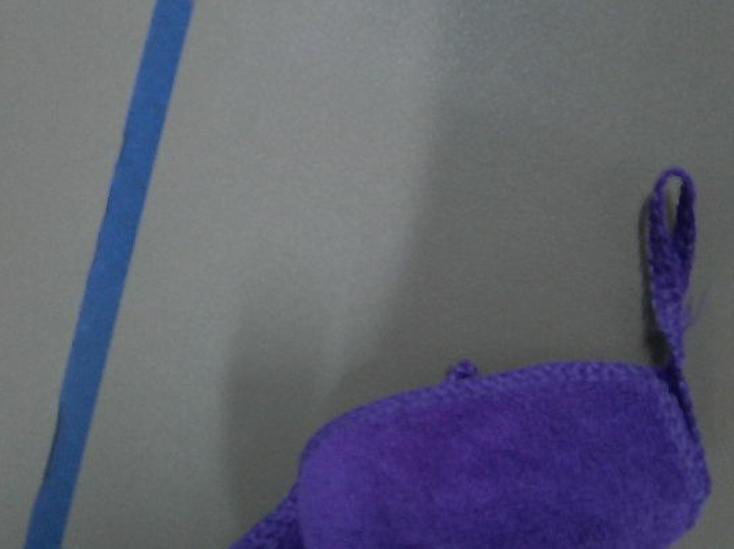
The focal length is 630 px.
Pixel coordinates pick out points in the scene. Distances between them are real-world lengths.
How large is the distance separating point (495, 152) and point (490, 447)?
7.3 cm

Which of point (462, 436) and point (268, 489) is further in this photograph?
point (268, 489)

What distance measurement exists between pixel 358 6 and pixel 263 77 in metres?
0.03

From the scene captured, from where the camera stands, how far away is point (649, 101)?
0.16 m

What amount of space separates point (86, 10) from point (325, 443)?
0.424ft

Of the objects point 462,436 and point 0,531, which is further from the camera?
point 0,531

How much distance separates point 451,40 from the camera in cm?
16.1

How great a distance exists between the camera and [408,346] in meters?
0.17

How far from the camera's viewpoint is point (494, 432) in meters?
0.15

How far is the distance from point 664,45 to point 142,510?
183 millimetres

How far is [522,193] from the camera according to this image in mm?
162

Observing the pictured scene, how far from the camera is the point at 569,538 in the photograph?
0.481 ft

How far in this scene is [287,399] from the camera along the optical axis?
0.17 meters

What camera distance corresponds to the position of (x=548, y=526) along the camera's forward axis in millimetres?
147

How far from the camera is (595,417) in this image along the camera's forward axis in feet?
0.49

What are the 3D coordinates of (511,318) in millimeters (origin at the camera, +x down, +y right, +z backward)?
(11, 38, -164)

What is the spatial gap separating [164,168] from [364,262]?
0.06m

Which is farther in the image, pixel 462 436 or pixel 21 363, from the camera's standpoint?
pixel 21 363

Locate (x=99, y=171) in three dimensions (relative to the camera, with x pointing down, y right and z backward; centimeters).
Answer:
(-2.8, -7.2, -16.9)

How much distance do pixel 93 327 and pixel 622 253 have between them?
0.461 feet

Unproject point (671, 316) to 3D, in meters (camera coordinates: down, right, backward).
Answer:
(0.010, 0.076, -0.158)
